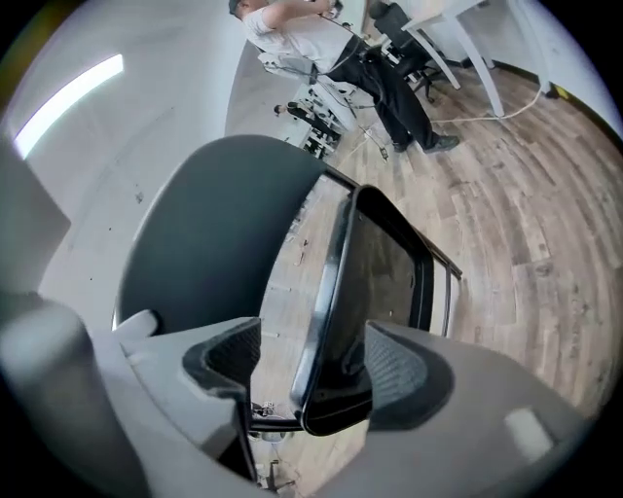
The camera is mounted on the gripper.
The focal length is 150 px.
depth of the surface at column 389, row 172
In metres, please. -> 1.269
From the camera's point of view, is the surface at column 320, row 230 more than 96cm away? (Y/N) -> Y
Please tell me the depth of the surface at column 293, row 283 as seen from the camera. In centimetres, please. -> 236.6
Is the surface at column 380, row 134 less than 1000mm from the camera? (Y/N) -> N
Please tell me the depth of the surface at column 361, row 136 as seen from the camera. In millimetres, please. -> 2163
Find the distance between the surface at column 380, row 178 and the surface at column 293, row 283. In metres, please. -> 1.931
